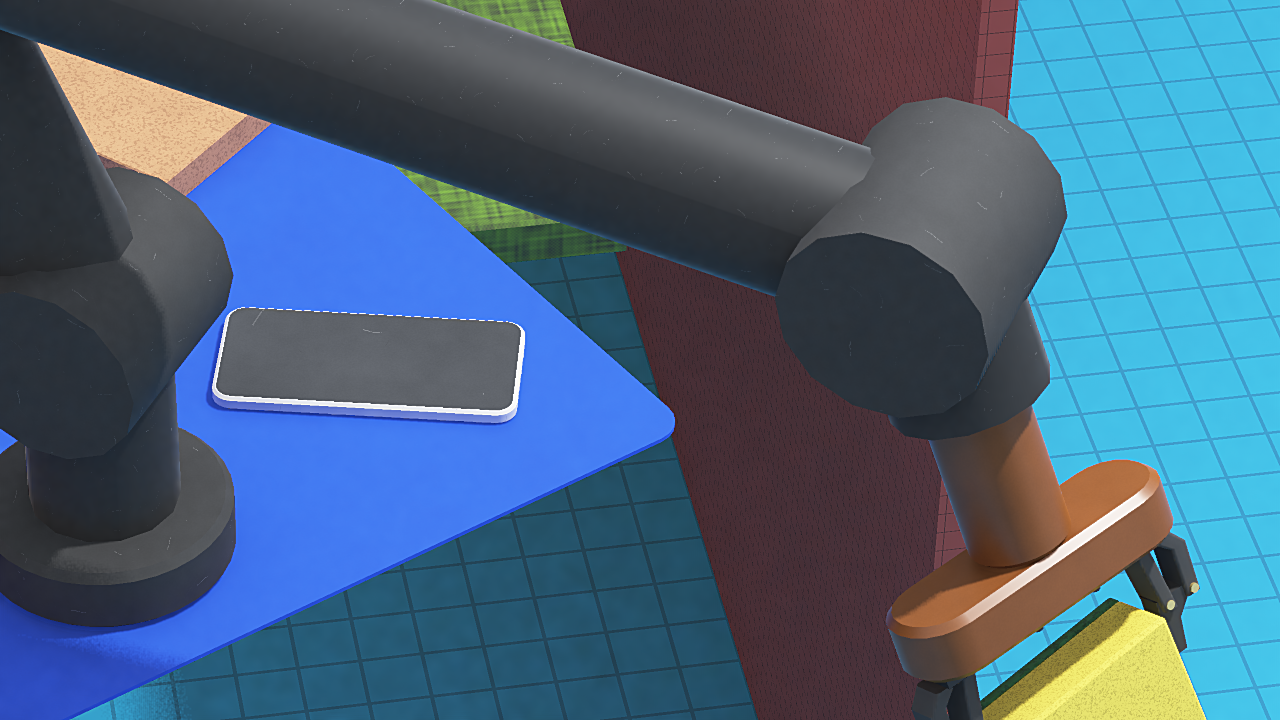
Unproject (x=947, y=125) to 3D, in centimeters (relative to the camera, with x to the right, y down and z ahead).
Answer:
(13.1, -10.0, 202.2)

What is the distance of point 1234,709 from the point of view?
132.58 inches

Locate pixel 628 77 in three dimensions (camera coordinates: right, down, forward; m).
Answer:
(-0.005, -0.122, 2.037)

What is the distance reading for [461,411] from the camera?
2.40 m

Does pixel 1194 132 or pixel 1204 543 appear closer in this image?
pixel 1204 543

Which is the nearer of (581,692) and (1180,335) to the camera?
(581,692)

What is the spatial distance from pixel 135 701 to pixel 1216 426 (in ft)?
2.82

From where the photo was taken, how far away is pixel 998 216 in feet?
6.54

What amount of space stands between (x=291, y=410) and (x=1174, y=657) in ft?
1.67

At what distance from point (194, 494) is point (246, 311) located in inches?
6.96

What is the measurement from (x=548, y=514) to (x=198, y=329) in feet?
4.24

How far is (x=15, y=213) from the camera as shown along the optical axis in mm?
2161

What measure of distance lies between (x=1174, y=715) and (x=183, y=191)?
676mm

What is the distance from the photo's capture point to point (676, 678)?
3.38 m

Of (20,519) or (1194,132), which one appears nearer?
(20,519)

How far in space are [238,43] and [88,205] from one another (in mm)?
162

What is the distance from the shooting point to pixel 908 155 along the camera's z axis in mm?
2006

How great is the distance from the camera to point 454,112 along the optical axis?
2032 mm

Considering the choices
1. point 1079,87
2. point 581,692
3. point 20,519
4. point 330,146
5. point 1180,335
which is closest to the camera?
point 20,519

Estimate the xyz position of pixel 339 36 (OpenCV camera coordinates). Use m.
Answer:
(-0.130, -0.140, 2.043)

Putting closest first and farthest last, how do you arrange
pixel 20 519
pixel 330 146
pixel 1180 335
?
pixel 20 519
pixel 330 146
pixel 1180 335

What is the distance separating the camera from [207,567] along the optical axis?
2283 millimetres

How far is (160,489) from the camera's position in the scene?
89.40 inches
